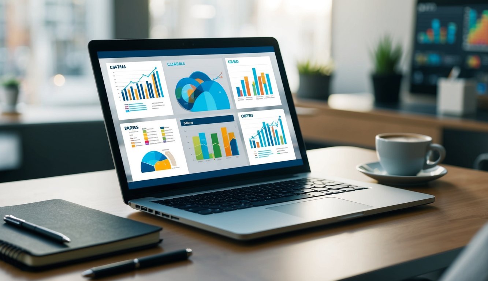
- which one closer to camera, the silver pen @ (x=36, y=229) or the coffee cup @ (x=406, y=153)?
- The silver pen
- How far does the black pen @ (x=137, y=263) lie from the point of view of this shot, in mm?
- ~866 millimeters
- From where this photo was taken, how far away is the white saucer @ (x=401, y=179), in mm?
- ~1195 millimeters
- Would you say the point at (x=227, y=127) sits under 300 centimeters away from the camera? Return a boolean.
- True
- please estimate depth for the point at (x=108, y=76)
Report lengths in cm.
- ~108.9 centimeters
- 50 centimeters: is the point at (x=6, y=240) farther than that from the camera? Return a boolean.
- True
